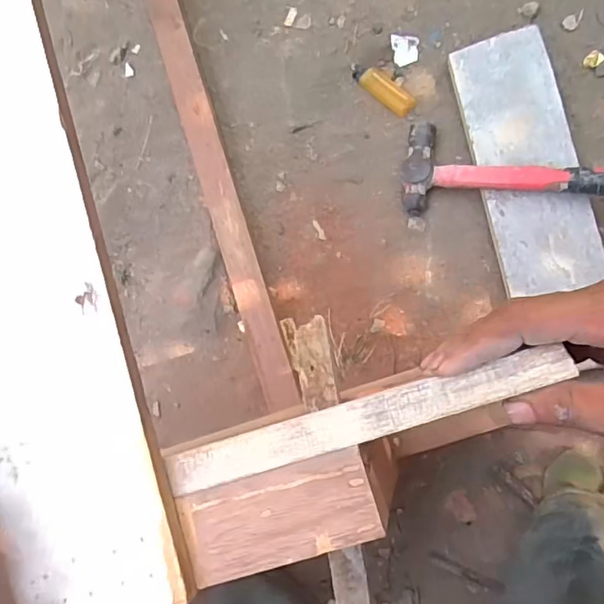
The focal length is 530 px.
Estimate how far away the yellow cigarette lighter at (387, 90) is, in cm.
58.4
